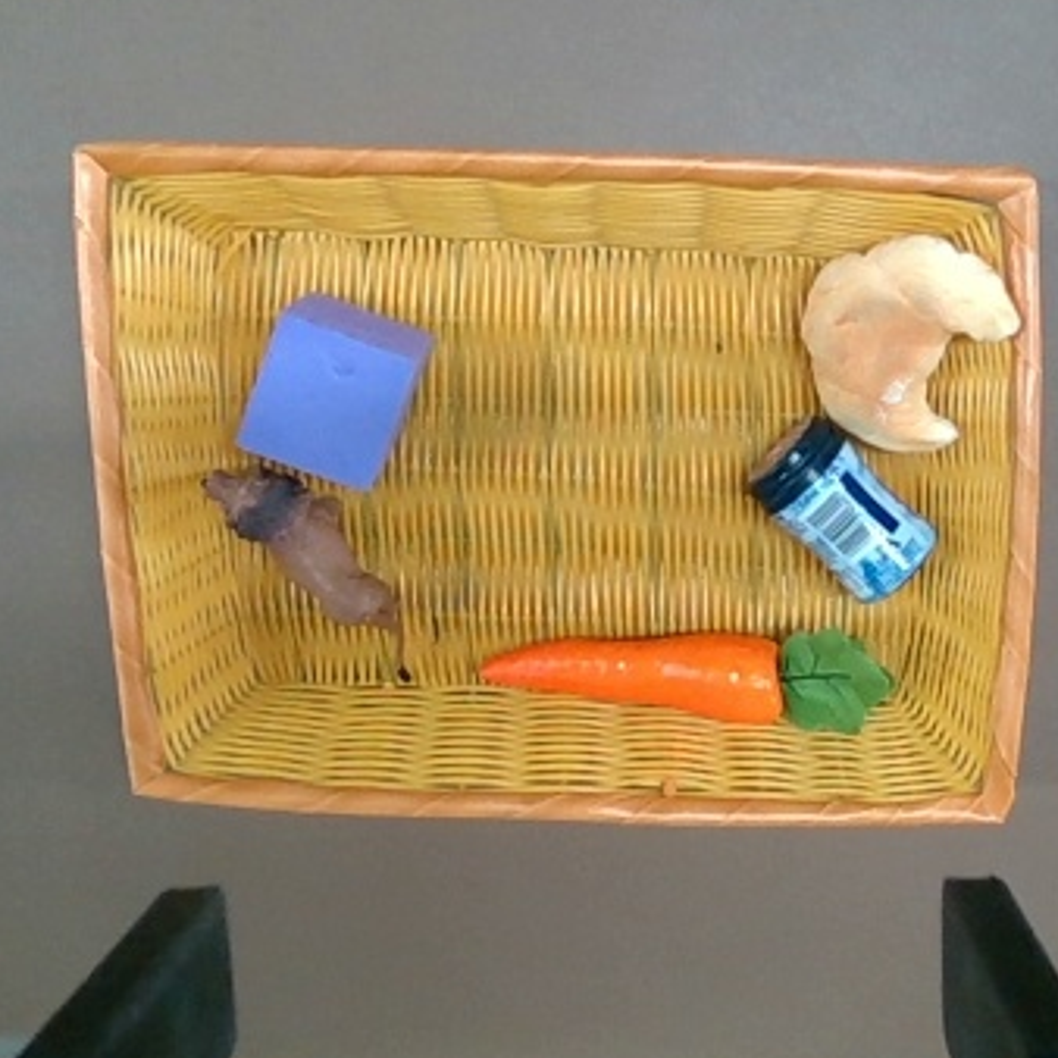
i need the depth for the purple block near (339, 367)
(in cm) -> 50.2cm
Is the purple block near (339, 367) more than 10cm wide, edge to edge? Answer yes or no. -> no
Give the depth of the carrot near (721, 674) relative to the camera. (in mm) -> 561mm
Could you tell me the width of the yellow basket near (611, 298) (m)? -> 0.397m
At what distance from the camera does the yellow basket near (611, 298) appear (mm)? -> 559mm
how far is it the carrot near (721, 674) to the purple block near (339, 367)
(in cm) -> 21.9cm
